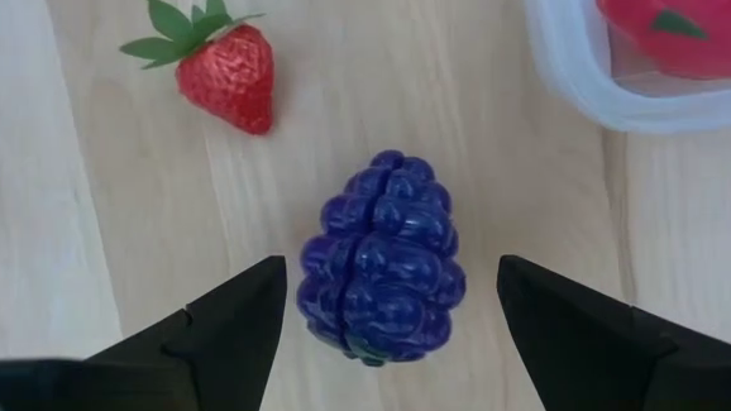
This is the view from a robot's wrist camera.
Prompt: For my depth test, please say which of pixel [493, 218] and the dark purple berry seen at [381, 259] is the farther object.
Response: pixel [493, 218]

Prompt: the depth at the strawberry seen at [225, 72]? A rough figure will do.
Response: 0.12 m

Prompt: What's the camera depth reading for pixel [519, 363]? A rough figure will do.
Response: 0.15 m

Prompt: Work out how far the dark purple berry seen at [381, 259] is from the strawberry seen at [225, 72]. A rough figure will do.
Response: 0.07 m

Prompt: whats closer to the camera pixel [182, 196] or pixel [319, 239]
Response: pixel [319, 239]

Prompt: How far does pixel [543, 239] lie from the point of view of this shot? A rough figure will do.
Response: 0.15 m

